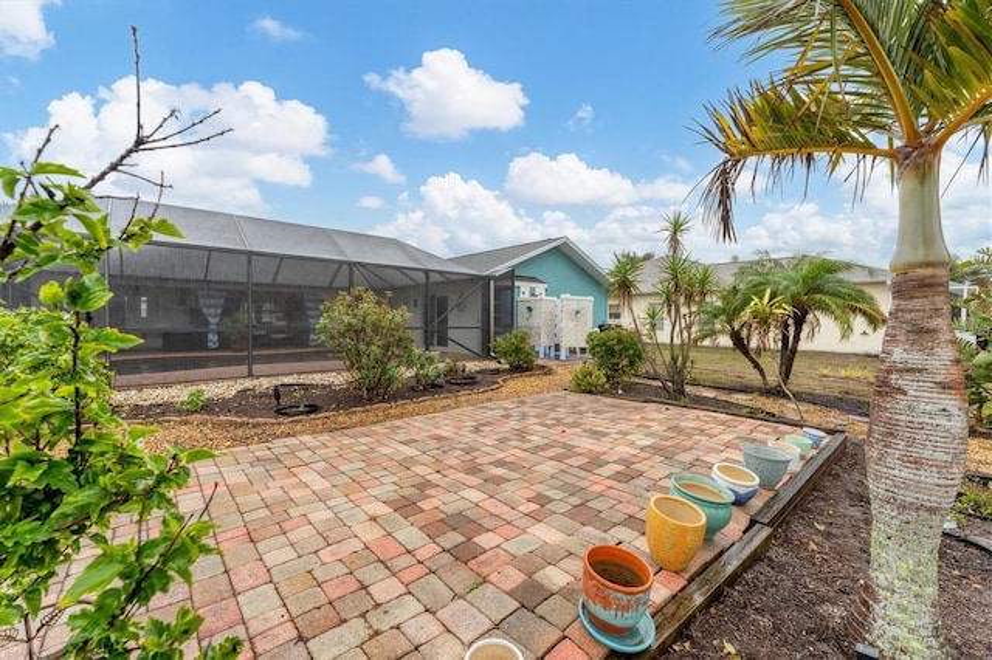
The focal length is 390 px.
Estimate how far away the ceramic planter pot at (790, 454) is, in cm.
352.3
